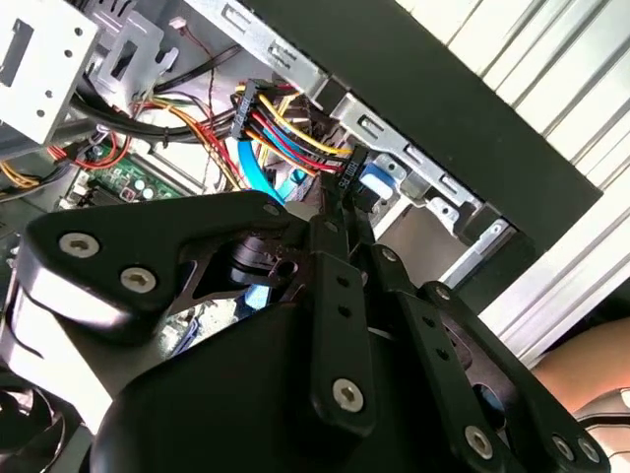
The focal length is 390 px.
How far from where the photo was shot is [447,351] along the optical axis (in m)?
0.087

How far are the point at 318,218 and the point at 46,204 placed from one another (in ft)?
1.142

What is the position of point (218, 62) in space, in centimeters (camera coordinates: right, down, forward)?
(-7.7, -13.9, 31.5)

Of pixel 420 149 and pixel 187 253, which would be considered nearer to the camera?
pixel 187 253

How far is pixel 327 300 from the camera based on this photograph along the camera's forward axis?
0.083m

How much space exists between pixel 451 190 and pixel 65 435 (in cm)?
40.4

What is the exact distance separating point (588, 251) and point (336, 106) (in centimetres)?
35.0

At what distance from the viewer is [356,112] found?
170 millimetres

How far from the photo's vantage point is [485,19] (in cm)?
30.8

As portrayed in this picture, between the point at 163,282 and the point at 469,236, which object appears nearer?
the point at 163,282

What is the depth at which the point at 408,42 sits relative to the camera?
0.509 feet

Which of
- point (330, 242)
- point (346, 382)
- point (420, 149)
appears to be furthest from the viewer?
point (420, 149)

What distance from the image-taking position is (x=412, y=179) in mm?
200

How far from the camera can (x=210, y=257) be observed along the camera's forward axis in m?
0.098

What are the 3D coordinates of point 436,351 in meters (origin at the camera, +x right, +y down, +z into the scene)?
(0.027, 0.026, 0.086)

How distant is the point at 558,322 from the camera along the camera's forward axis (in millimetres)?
422

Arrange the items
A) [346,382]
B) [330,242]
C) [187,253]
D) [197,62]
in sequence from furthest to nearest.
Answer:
1. [197,62]
2. [330,242]
3. [187,253]
4. [346,382]

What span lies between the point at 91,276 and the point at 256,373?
0.107 ft

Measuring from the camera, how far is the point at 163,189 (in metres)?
0.346

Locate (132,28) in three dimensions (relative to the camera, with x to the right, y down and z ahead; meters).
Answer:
(-0.120, -0.137, 0.257)

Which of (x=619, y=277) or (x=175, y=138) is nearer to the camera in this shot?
(x=175, y=138)

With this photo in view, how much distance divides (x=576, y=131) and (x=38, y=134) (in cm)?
39.7

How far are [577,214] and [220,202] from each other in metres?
0.168
